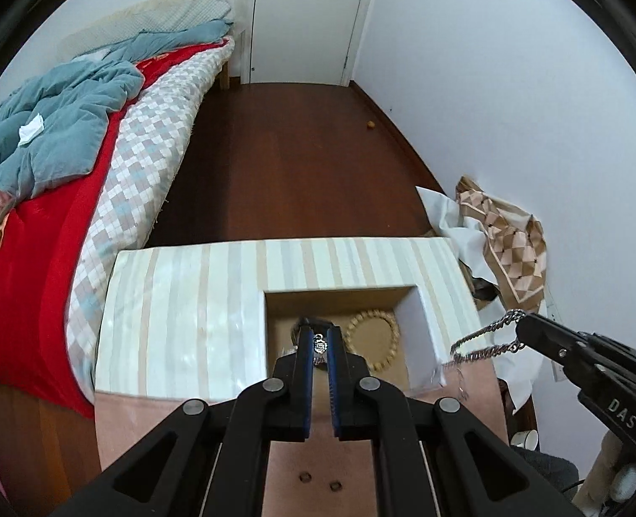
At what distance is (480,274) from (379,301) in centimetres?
61.7

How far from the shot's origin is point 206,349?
10.76 inches

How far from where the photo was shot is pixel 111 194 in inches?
13.53

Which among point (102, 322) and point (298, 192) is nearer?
point (102, 322)

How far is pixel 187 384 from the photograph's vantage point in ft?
0.81

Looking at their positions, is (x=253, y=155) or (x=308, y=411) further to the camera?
(x=253, y=155)

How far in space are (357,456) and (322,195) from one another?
1.00 metres

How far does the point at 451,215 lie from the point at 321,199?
1.763 ft

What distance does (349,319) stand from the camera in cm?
32.2

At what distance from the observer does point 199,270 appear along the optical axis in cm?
32.6

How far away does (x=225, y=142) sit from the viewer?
4.044ft

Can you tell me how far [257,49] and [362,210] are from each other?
1671 millimetres

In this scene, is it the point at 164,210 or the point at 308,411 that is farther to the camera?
the point at 164,210

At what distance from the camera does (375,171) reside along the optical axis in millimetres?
1264

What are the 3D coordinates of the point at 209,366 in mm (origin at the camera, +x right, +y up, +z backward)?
(-128, -125, -263)

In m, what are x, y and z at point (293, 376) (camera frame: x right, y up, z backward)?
(-0.009, -0.042, -0.085)

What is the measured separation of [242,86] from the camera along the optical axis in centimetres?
172.1

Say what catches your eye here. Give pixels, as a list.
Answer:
- tan beaded bracelet [373,338]
